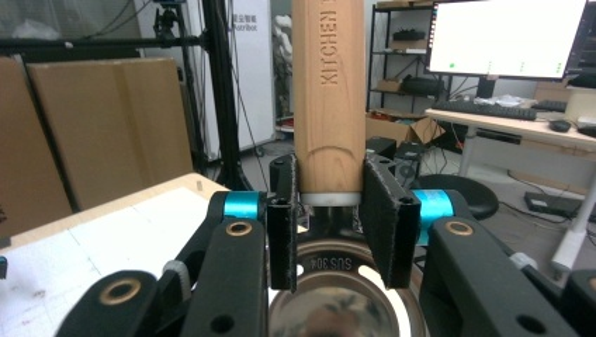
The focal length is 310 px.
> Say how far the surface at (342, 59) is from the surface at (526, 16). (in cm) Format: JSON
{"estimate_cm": 173}
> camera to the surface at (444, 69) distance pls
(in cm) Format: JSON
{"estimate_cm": 160}
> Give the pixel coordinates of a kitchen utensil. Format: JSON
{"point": [328, 84]}
